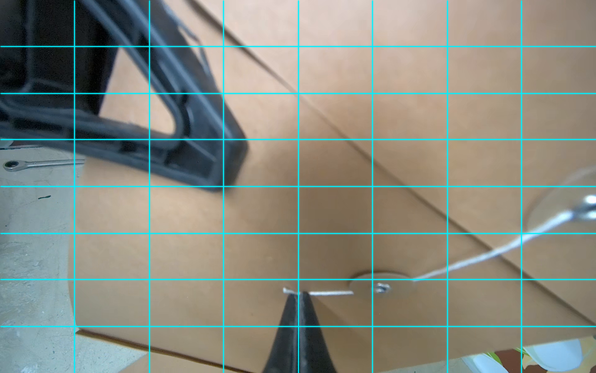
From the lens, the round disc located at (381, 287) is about 3.4in away.
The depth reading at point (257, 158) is 2.6in.
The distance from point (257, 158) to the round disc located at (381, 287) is 2.7in.
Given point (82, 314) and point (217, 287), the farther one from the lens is point (82, 314).
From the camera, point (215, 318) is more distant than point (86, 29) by 2.1in.
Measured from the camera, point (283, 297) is 3.8in away.
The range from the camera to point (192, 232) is 3.4in.
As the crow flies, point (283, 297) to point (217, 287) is 1.3in.
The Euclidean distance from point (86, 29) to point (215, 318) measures 5.0in.
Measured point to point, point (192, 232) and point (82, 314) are 4.9in apart.
